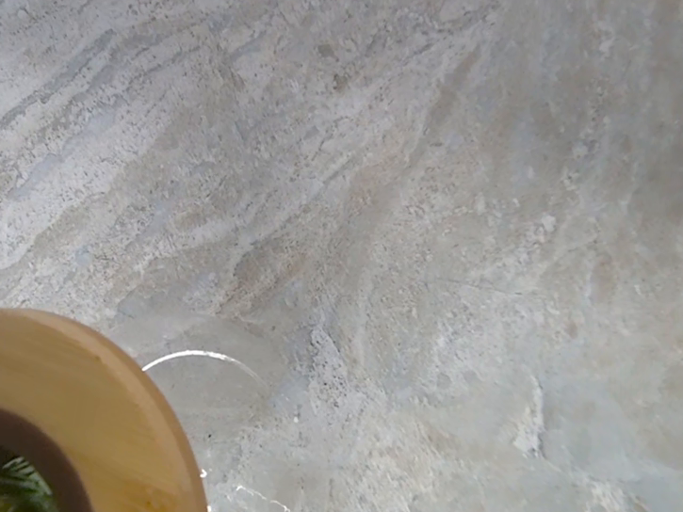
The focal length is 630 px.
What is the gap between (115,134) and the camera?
268 mm

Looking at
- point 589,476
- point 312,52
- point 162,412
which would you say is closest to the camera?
point 162,412

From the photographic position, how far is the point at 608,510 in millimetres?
218

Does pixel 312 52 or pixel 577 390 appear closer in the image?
pixel 577 390

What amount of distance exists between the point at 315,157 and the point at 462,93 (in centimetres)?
5.8

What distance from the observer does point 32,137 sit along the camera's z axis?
0.276 metres

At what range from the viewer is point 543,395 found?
0.226 metres

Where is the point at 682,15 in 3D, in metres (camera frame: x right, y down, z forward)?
(0.113, -0.074, 0.229)

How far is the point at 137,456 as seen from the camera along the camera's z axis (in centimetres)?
12.3

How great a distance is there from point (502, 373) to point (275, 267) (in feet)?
0.303

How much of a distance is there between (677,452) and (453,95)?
0.138 meters

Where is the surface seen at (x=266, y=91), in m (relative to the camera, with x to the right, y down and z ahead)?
(-0.032, -0.060, 0.256)

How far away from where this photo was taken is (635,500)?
21.7 cm

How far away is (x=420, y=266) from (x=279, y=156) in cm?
6.9

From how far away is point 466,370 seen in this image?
0.759 feet

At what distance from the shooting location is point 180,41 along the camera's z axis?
0.870 ft

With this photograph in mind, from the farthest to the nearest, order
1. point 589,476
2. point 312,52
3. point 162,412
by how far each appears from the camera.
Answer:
point 312,52 > point 589,476 > point 162,412

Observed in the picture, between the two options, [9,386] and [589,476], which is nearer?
[9,386]

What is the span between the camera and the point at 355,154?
246mm

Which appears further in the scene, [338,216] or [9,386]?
[338,216]

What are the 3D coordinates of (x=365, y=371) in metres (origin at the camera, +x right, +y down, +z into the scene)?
(0.008, 0.041, 0.238)

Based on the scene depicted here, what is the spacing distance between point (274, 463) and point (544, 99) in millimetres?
160

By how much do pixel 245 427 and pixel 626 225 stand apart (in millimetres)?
154
